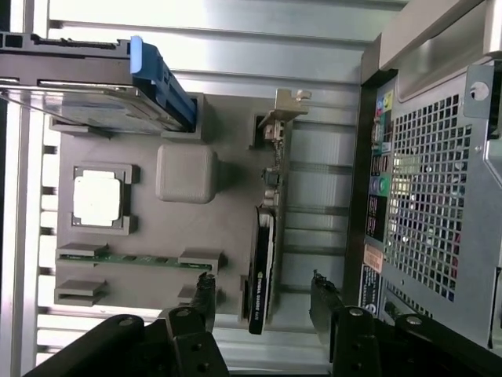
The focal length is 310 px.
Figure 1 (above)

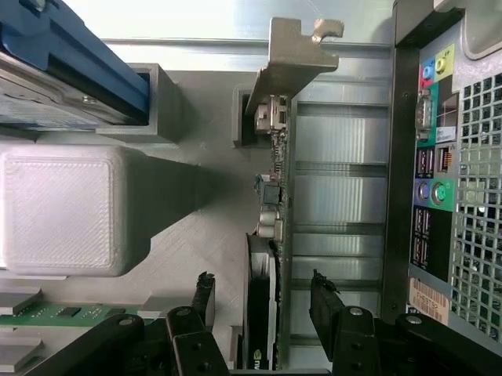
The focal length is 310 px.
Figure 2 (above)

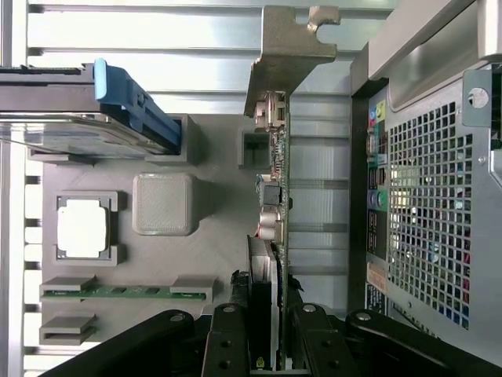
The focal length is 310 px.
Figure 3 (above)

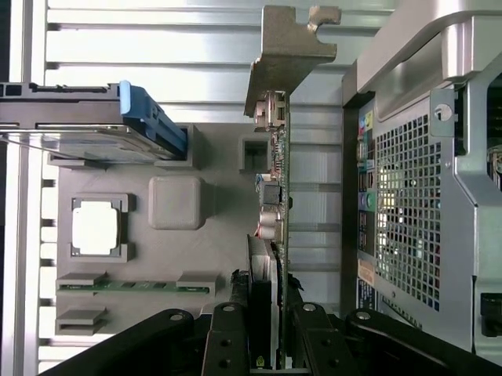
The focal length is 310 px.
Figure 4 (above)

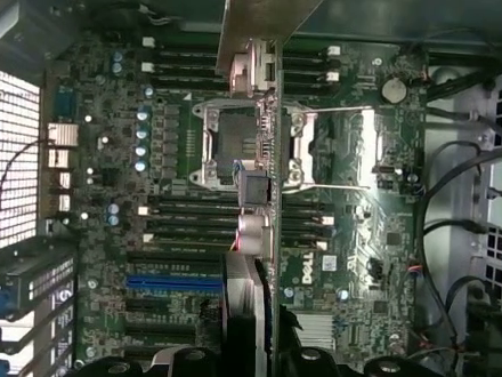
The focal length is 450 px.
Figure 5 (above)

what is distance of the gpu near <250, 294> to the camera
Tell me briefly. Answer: 131 mm.
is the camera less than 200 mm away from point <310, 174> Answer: No
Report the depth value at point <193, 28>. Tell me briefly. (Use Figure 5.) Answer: Somewhere near 357 mm.
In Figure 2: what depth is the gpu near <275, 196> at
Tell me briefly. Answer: Somewhere near 132 mm.
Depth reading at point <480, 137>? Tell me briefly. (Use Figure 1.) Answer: I'd say 146 mm.
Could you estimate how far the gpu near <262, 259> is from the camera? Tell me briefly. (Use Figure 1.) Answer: 219 mm or so.
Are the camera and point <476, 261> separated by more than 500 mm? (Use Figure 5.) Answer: No
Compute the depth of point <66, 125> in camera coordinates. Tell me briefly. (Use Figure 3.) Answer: Looks like 145 mm.
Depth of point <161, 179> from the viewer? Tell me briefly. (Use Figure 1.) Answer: The camera is 153 mm from point <161, 179>.
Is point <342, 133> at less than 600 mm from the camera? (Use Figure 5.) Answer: Yes
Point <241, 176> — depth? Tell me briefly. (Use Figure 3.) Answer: It's about 279 mm away.
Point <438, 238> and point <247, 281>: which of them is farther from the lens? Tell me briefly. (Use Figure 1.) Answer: My answer is point <247, 281>.
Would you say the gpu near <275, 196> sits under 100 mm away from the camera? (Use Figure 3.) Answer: No
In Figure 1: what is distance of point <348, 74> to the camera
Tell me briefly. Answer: It's about 292 mm away.
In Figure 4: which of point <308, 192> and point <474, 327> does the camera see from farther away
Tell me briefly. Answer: Probably point <308, 192>.
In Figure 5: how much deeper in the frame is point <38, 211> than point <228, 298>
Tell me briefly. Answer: 199 mm farther.
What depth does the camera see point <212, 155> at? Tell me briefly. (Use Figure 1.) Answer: The depth is 154 mm.
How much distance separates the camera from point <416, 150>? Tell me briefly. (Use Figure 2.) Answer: It's 187 mm away.
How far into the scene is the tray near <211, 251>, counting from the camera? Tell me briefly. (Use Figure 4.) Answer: Close to 302 mm.
